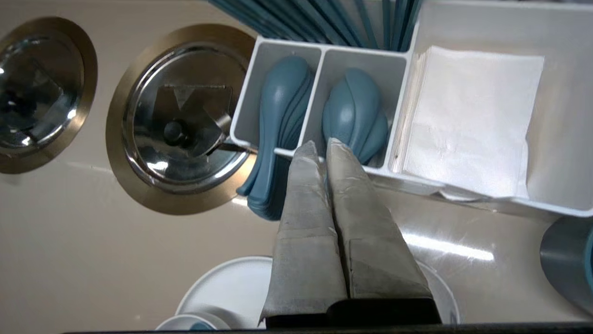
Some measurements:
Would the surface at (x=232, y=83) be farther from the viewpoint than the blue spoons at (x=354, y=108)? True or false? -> True
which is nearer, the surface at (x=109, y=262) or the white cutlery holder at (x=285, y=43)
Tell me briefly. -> Looks like the white cutlery holder at (x=285, y=43).
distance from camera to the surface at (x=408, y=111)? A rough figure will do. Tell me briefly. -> 281 millimetres from the camera.
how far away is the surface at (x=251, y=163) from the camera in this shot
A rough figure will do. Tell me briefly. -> Roughly 425 millimetres from the viewpoint.
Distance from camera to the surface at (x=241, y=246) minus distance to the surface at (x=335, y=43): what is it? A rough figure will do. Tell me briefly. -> 137 millimetres more distance.
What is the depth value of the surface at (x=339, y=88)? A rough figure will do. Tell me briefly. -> It's about 271 millimetres away.
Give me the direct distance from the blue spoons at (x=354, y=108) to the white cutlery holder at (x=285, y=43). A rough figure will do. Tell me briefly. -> They're about 87 millimetres apart.
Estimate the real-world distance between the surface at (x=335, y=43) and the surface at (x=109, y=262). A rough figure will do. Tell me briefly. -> I'd say 448 millimetres.
